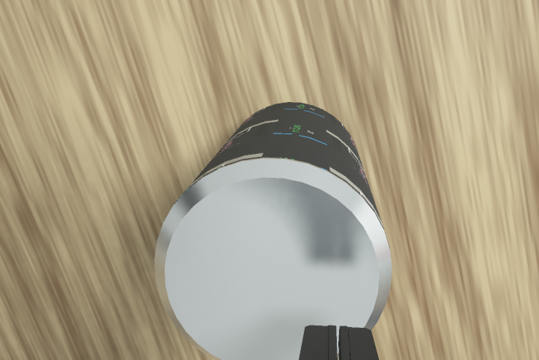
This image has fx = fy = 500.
(1) Starting from the current fingertip position, how should the arm move in the gripper frame to reach the can? Round it. Say it as you would aloud.
Solution: Two centimetres left, one centimetre up, two centimetres forward
(2) whats the distance to pixel (156, 3) from the gripper fingers
Round it. Say it as you would aloud.
Solution: Eighteen centimetres
(3) Q: fingertip offset to pixel (96, 128) in gripper frame? Round it. Say it as you would aloud.
Solution: Twelve centimetres left, two centimetres up, fourteen centimetres forward
